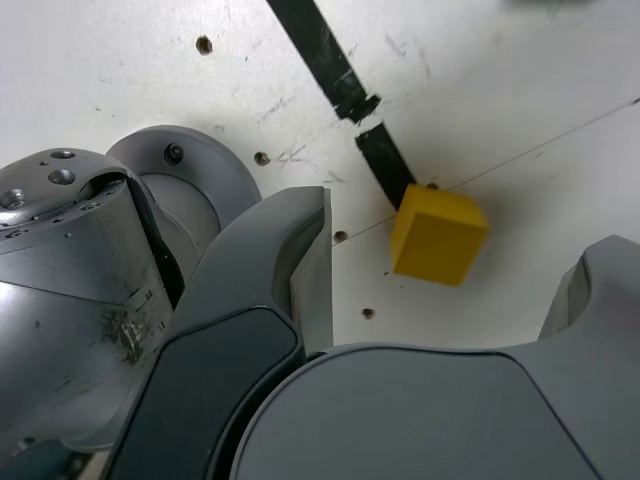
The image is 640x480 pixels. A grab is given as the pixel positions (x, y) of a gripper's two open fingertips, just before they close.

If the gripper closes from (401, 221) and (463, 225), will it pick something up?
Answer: No

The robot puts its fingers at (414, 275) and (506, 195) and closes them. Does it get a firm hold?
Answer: Yes

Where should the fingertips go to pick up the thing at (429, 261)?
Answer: [[371, 205], [488, 244]]

